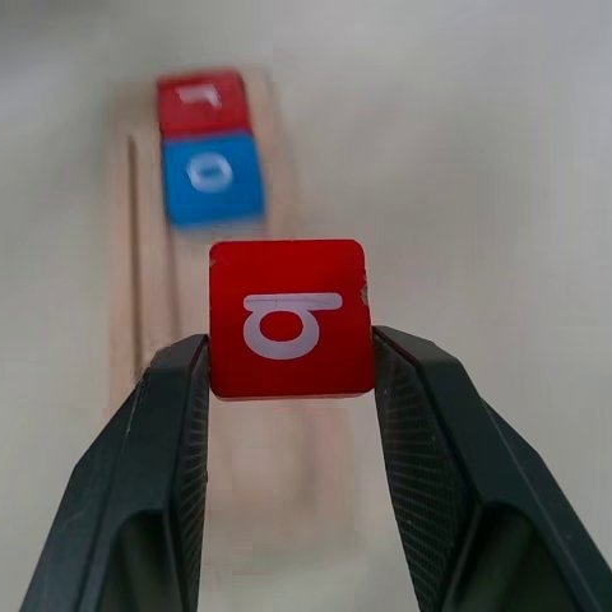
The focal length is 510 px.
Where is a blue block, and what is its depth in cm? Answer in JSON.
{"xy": [212, 172], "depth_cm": 17.3}
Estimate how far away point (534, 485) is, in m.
0.060
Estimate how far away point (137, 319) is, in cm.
16.1
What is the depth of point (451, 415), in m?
0.067
